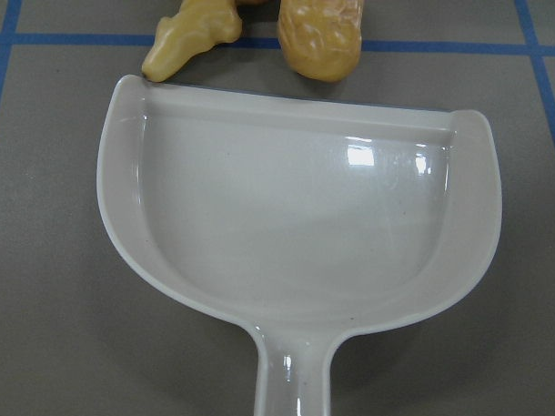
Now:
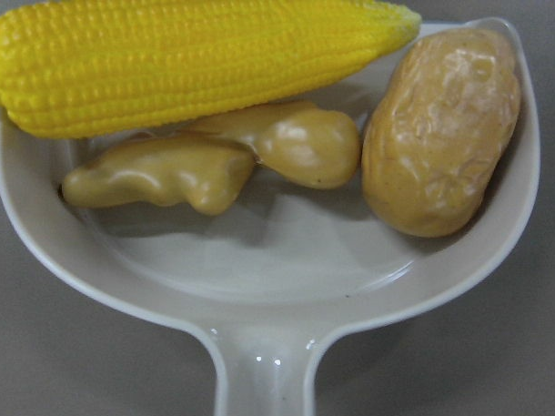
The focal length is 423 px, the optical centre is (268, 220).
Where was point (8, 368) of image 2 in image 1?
out of view
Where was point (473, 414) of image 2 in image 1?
out of view
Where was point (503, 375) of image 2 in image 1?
out of view
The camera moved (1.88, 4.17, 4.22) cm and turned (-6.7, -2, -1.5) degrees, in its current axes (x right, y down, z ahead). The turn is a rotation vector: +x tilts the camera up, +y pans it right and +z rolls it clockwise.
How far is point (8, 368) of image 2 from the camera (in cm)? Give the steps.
Same point in image 1: out of view, so can't triangulate
Estimated depth: about 19.4 cm
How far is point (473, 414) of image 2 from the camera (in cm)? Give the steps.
Same point in image 1: out of view, so can't triangulate
Estimated depth: about 19.4 cm
